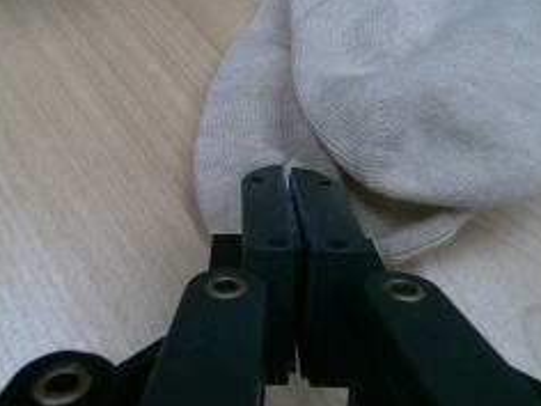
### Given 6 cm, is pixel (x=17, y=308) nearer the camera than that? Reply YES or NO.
NO

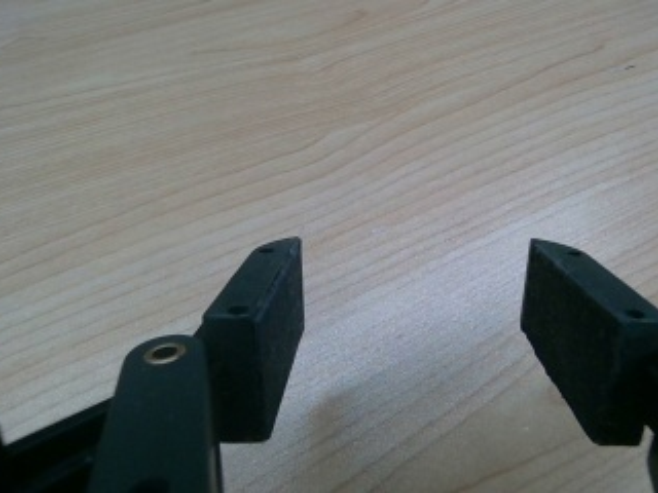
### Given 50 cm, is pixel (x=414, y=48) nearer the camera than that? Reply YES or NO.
YES

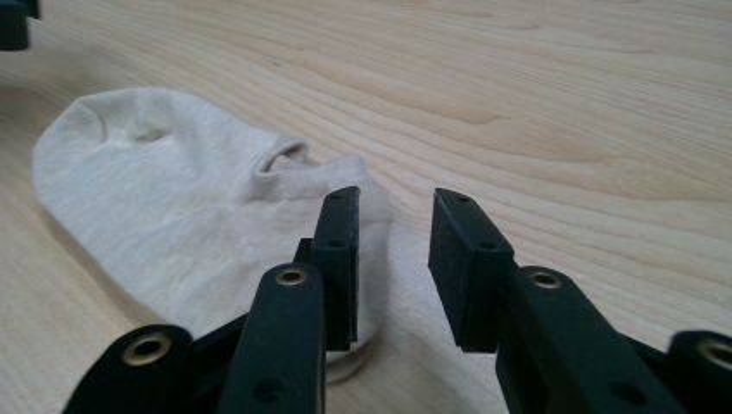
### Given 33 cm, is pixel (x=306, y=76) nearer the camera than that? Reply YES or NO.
YES

